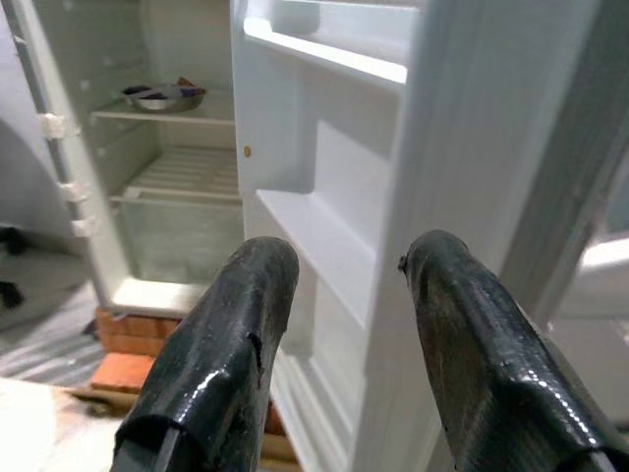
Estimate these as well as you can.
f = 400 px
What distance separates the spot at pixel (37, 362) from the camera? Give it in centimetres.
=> 97.1
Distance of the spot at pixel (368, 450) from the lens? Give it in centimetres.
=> 32.9
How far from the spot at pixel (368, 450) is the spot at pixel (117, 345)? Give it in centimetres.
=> 78.9
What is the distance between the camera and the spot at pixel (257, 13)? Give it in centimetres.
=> 42.6
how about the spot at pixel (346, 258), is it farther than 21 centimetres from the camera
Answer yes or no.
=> yes
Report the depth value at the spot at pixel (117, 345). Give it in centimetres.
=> 92.4
